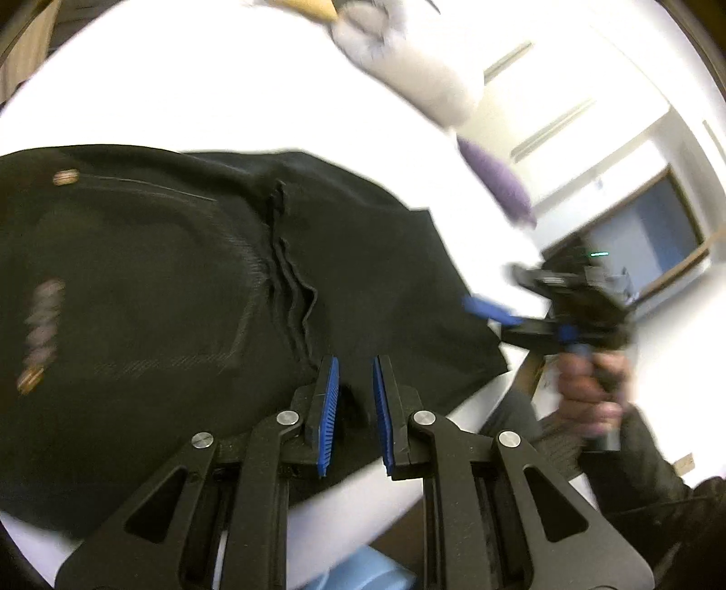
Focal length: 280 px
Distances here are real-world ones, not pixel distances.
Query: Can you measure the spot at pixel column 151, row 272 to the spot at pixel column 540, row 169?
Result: around 310.5 cm
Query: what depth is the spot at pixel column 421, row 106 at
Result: around 95.2 cm
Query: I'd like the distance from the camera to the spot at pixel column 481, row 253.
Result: around 52.0 cm
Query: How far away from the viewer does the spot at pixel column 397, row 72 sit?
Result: around 80.4 cm
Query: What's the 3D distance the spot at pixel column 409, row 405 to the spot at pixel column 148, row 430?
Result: around 12.6 cm
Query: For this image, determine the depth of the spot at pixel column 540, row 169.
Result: around 217.6 cm
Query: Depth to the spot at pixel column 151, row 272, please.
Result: around 13.1 cm
